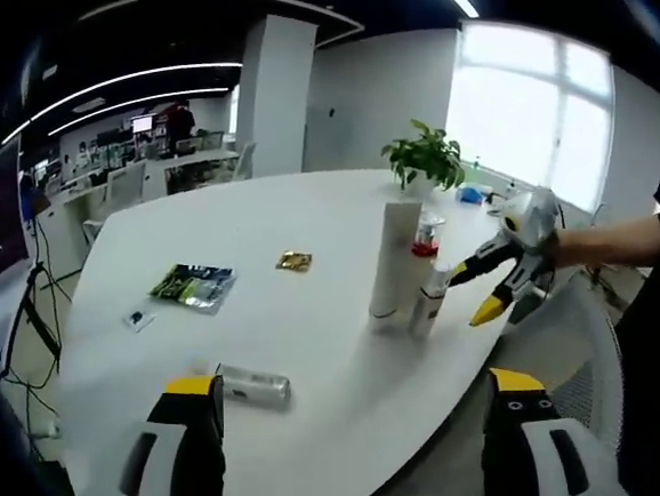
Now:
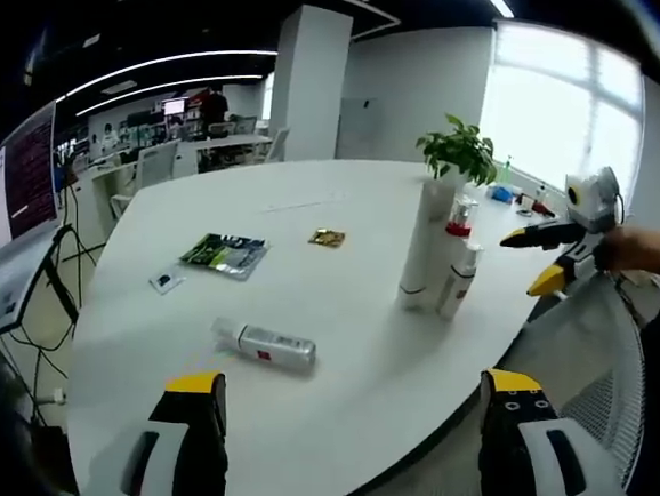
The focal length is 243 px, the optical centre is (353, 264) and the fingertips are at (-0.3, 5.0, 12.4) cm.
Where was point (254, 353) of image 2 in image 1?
[229, 392]
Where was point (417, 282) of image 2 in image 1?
[386, 306]
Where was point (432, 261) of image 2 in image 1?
[400, 284]
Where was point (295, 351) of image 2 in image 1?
[269, 388]
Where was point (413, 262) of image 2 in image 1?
[381, 286]
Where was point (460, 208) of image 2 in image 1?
[426, 228]
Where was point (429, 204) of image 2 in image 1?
[392, 228]
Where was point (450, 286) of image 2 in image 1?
[421, 307]
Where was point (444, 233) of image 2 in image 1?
[411, 255]
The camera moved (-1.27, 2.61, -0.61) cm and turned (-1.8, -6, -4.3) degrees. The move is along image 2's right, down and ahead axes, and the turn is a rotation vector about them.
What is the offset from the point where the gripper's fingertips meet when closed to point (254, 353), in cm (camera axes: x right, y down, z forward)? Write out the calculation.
Same point in image 1: (229, 392)
Lens distortion: too large to triangulate
Depth by eye ≈ 23.9 cm
Right of the camera ≈ -11.0 cm
Down from the camera ≈ 9.8 cm
From the fingertips = (right, down, depth) − fingertips = (-11.0, 9.8, 23.9) − (-0.3, 5.0, 12.4) = (-10.7, 4.8, 11.5) cm
Would closing now pinch that exact spot? no
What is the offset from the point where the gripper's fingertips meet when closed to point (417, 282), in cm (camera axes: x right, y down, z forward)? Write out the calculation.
Same point in image 1: (386, 306)
Lens distortion: small
Corrected for the turn = (386, 306) rotated by (1.8, 6, 4.3) degrees = (409, 302)
Shift in y = 302 − 282 = 20 px
Pixels from centre = 302 − 264 = 38 px
Depth = (focal length × move down − pixels from centre × move ahead) ÷ shift = (243 × 2.61 − 38 × (-0.61)) ÷ 20 = (634.23 − (-23.18)) ÷ 20 = 657.41 ÷ 20 = 32.9 cm
Right of the camera ≈ 8.9 cm
Down from the camera ≈ 2.5 cm
From the fingertips = (right, down, depth) − fingertips = (8.9, 2.5, 32.9) − (-0.3, 5.0, 12.4) = (9.2, -2.5, 20.5) cm
Would closing now pinch that exact spot? no
